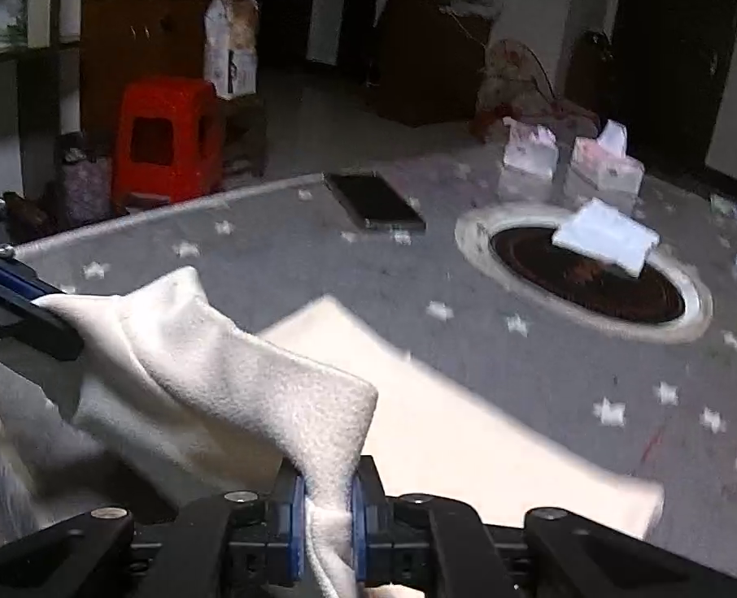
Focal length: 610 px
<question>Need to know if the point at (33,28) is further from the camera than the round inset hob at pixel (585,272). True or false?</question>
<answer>True</answer>
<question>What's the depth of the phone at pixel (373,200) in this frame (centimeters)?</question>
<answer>About 69.8cm</answer>
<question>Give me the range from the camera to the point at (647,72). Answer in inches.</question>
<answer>About 172.0in</answer>
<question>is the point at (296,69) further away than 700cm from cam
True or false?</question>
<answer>False</answer>
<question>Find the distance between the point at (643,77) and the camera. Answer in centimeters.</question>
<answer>About 439.1cm</answer>
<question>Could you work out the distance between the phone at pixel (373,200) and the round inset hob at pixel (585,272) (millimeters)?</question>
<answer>About 257mm</answer>
